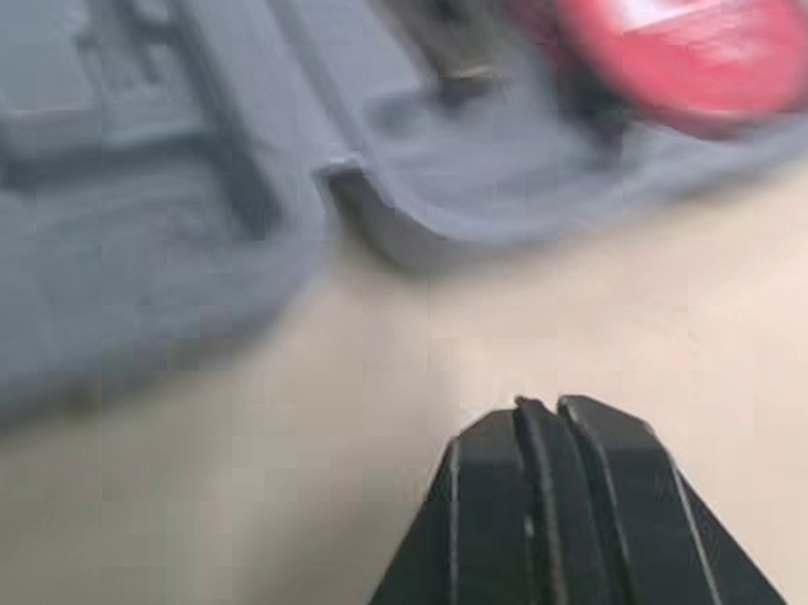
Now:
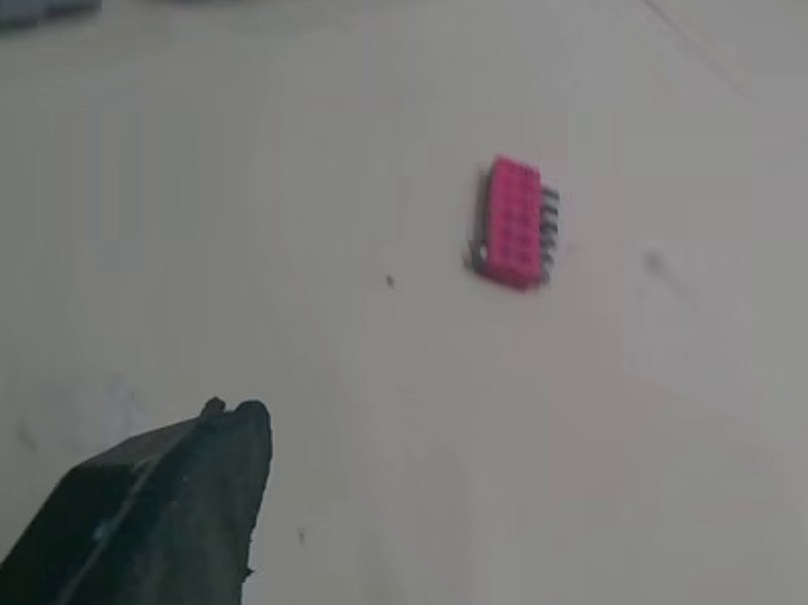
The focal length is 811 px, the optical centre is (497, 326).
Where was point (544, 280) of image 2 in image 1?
out of view
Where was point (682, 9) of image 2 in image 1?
out of view
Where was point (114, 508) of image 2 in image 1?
on the gripper
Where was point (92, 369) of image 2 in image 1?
out of view
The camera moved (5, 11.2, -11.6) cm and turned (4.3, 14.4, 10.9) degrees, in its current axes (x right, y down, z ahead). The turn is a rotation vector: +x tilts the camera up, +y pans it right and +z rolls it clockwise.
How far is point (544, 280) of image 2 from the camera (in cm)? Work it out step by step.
Match in image 1: out of view, so can't triangulate
Estimated depth ≈ 25.4 cm
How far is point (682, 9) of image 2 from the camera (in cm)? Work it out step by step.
Match in image 1: out of view, so can't triangulate
Estimated depth ≈ 42.9 cm
